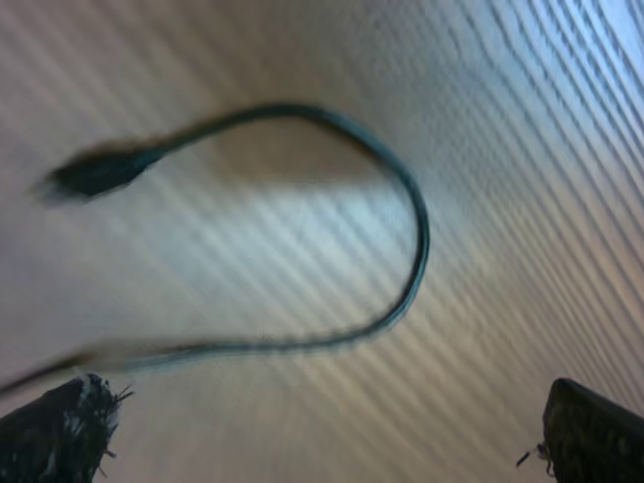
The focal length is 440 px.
gripper approach offset of the black plug located at (x=99, y=172)	0.09 m
in-plane offset from the tool axis to the black plug located at (x=99, y=172)	left by 0.09 m, up by 0.02 m
